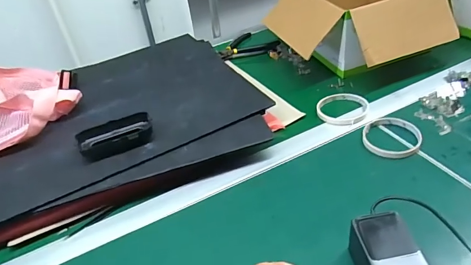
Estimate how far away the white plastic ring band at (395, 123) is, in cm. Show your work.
Edge pixels: (361, 138), (422, 138)
True size parallel to the image plane ≈ 9.2 cm
Size in pixels = 422 - 361 = 61 px
Focal length ≈ 370 px
Depth = focal length * true size / size in pixels = 370 * 9.2 / 61 = 55.8 cm
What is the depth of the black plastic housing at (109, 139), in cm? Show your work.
Edge pixels: (78, 149), (152, 125)
True size parallel to the image plane ≈ 11.6 cm
Size in pixels = sqrt((152 - 78)^2 + (149 - 125)^2) = 78 px
Depth = focal length * true size / size in pixels = 370 * 11.6 / 78 = 55.0 cm
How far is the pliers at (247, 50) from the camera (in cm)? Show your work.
Edge pixels: (217, 51), (280, 41)
True size parallel to the image plane ≈ 14.9 cm
Size in pixels = sqrt((280 - 217)^2 + (51 - 41)^2) = 64 px
Depth = focal length * true size / size in pixels = 370 * 14.9 / 64 = 86.1 cm
